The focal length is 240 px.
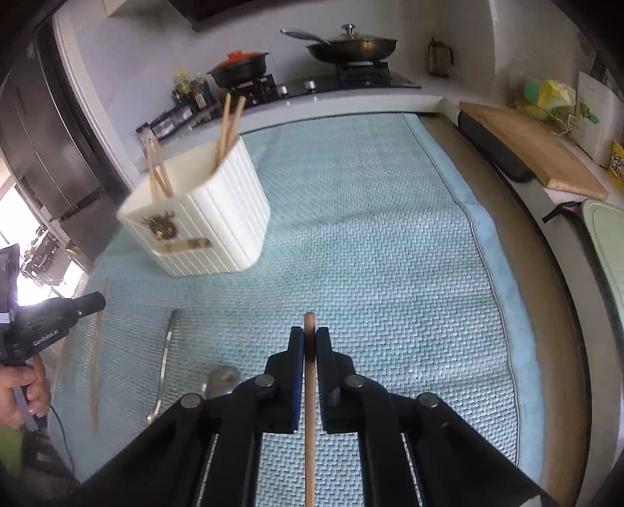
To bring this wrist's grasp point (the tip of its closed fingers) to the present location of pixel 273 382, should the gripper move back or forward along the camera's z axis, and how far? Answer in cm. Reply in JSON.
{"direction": "back", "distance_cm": 5.2}

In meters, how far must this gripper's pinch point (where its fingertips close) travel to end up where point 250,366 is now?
0.120

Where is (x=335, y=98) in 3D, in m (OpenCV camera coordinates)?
(0.068, -0.435, 0.492)

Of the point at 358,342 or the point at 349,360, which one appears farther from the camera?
the point at 358,342

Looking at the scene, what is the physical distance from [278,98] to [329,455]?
0.817 metres

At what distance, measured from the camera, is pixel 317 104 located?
498 millimetres

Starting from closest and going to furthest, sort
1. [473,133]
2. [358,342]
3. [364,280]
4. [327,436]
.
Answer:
[327,436], [358,342], [364,280], [473,133]

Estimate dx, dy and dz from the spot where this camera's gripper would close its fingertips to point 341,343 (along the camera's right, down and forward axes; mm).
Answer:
(29, 32, 85)

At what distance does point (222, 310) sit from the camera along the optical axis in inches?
10.32

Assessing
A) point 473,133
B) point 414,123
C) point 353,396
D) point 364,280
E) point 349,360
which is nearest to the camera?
point 353,396

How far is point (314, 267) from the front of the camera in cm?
27.2

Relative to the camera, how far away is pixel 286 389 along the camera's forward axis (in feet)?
0.250

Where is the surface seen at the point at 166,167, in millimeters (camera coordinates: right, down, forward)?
(-202, -146, 276)

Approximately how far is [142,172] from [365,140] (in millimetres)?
782

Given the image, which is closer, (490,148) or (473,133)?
(490,148)

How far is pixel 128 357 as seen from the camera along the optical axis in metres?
0.250

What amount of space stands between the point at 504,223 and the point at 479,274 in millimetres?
113

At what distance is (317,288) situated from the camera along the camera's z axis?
0.835 ft

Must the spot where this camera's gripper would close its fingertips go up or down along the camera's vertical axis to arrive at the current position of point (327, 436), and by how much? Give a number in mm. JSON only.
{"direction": "down", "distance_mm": 104}

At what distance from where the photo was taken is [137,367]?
239 mm

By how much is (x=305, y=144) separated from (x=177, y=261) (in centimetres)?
35.4

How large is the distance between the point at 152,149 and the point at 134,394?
34.5cm

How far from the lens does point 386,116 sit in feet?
1.596

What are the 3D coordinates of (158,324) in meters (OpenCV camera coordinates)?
(-0.203, 0.074, 0.272)

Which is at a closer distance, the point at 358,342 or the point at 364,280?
the point at 358,342

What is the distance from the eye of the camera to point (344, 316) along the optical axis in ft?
0.752

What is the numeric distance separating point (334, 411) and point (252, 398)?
0.027 metres
